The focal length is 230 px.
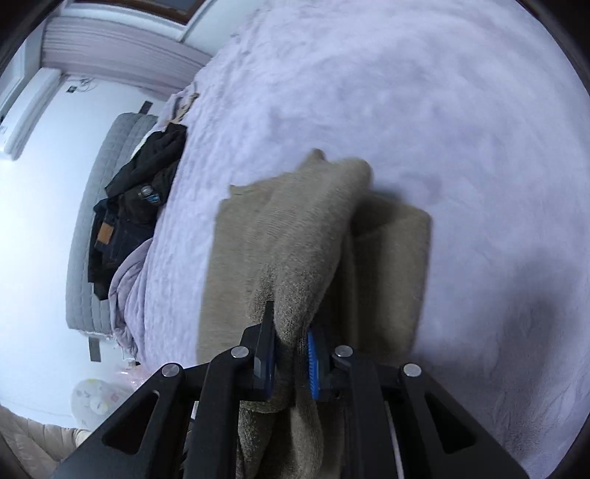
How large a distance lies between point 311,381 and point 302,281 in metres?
0.04

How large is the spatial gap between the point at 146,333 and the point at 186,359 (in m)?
0.50

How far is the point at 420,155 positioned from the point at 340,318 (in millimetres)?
136

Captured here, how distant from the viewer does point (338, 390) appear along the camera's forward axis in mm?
64

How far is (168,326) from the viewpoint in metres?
0.56

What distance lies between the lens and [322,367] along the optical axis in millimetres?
71

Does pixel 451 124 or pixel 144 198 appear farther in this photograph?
pixel 144 198

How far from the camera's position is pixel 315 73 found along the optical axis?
234 mm

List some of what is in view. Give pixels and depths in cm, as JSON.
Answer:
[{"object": "bed", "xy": [443, 111], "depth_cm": 12.3}]

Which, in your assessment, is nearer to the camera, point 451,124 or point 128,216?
point 451,124

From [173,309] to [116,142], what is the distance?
1.50 metres

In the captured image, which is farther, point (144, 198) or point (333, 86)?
point (144, 198)

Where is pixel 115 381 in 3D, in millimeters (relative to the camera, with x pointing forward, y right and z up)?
(1094, -1280, -955)

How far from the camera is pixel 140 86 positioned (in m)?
1.35

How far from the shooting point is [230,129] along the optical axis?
426mm

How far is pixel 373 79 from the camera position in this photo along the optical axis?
16.8cm

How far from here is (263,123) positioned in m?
0.31

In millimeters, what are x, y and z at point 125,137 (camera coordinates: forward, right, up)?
(1201, -1219, 848)
